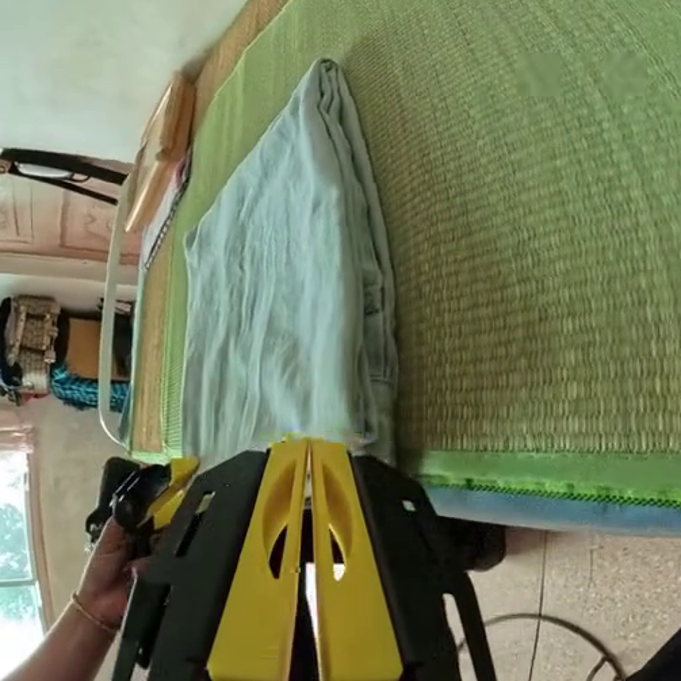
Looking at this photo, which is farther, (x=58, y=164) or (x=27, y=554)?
(x=27, y=554)

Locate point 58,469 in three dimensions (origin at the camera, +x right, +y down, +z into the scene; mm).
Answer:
(-2435, 955, 2578)

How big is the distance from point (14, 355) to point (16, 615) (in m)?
2.591

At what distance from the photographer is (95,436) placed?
111.35 inches

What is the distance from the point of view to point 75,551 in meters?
2.462

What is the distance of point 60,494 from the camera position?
2533 millimetres

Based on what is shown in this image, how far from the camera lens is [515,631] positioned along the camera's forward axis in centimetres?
65.0

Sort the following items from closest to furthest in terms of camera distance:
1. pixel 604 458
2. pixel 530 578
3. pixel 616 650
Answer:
1. pixel 604 458
2. pixel 616 650
3. pixel 530 578

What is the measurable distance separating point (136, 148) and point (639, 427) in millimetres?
1648

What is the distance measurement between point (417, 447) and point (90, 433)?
3.476m

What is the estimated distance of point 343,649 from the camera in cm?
5.2

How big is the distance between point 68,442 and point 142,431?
263.5cm

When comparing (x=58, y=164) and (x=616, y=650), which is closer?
(x=616, y=650)

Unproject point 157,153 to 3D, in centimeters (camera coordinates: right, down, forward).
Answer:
(-44.8, -51.3, 89.2)

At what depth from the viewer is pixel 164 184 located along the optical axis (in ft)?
3.158

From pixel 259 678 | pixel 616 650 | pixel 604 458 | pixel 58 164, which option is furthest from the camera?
pixel 58 164

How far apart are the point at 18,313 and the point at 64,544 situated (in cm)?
205.6

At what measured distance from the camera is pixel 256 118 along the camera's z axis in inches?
23.88

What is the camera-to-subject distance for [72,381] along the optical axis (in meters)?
2.336

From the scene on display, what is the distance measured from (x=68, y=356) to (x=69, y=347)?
0.071 m

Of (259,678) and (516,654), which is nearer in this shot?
(259,678)

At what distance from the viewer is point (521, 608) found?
2.158ft

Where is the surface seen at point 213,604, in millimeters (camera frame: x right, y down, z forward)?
(-24, 48, 56)
